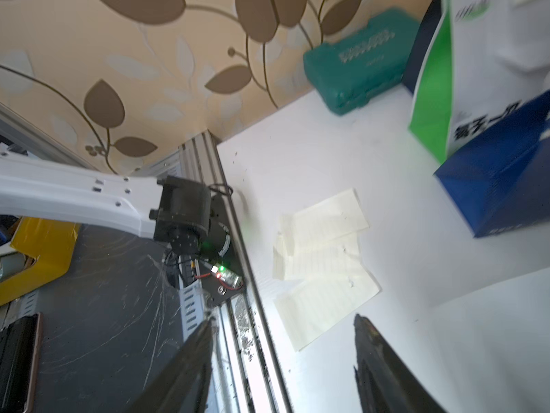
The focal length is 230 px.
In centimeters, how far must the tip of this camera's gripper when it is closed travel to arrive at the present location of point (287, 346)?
26.2

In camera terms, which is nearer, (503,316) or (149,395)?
(149,395)

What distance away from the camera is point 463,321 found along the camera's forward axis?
270 millimetres

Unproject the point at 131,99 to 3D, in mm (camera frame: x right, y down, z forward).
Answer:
(-320, -225, 521)

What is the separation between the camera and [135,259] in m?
0.482

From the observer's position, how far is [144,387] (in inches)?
14.11

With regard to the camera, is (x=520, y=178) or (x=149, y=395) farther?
(x=520, y=178)

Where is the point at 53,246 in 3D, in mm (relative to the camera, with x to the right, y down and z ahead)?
(-479, 80, 513)

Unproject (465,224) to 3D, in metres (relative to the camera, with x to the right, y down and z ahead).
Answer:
(0.264, 0.023, 0.313)

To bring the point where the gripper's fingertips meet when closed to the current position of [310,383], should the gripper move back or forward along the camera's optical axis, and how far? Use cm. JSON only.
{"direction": "forward", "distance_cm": 19.8}

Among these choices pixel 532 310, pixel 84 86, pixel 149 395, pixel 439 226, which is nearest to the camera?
pixel 149 395

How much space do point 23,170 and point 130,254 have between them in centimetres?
26.5

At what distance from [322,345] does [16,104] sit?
0.697 meters

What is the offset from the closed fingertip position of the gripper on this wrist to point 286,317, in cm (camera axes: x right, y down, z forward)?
(1.4, 10.2, 24.4)

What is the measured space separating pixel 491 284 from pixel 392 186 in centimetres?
16.9

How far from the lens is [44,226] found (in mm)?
508

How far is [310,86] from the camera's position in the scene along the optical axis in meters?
0.593

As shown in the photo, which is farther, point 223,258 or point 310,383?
point 223,258

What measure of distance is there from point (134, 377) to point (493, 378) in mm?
475

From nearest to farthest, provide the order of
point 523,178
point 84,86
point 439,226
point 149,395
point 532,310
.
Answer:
point 149,395
point 523,178
point 532,310
point 439,226
point 84,86

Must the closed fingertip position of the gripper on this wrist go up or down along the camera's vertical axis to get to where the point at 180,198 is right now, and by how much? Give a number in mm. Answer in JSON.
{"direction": "up", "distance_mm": 60}

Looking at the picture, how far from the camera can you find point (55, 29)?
406 millimetres

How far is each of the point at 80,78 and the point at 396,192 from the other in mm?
634

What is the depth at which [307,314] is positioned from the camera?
0.332 meters

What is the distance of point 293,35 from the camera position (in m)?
0.519

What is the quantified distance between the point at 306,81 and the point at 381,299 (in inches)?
19.89

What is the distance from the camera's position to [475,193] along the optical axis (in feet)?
0.956
